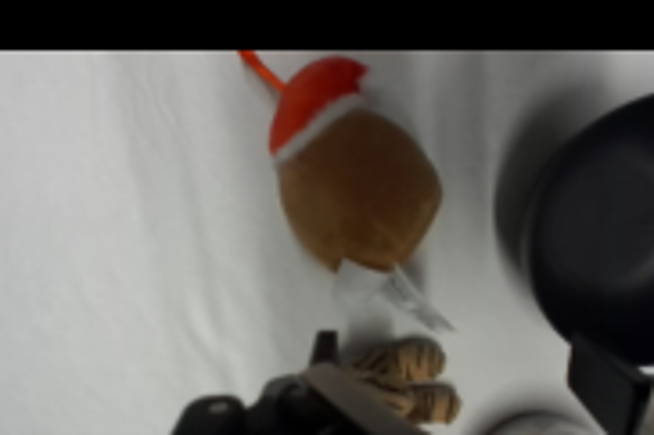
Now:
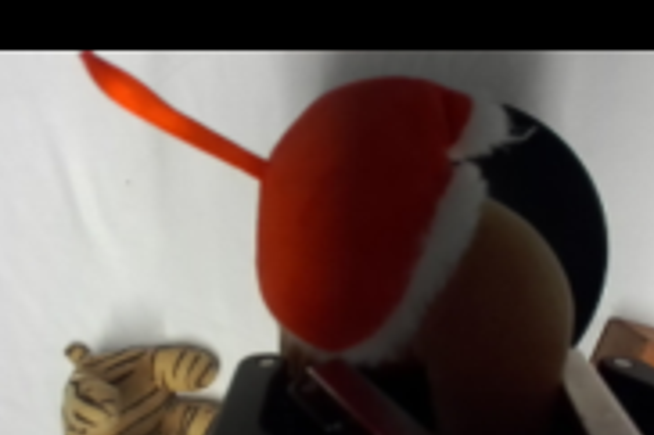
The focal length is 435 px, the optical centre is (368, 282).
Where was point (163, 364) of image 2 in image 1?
[407, 359]
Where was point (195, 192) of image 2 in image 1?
hidden
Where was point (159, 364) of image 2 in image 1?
[403, 359]
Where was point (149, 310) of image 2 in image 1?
[381, 316]
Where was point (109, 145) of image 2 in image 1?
hidden
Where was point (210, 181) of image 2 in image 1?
hidden
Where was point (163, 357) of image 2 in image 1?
[404, 353]
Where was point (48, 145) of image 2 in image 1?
hidden
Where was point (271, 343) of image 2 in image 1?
[485, 327]
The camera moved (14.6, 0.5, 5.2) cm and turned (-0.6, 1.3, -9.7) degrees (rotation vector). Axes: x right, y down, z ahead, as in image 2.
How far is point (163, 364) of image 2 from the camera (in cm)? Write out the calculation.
Same point in image 1: (407, 359)
Lens distortion: small
Corrected for the turn = (407, 359) rotated by (0.6, -1.3, 9.7) degrees = (384, 359)
Parallax in x = 384 - 163 = 221 px
Pixels from centre = 384 - 368 = 16 px
Depth = (focal length × move right - pixels from centre × move ahead) / parallax = (435 × 14.6 - 16 × 5.2) / 221 = (6351 - 83.2) / 221 = 6267.8 / 221 = 28.4 cm
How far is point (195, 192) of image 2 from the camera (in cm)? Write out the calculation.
Same point in image 1: hidden, so can't triangulate
Depth ≈ 27.1 cm
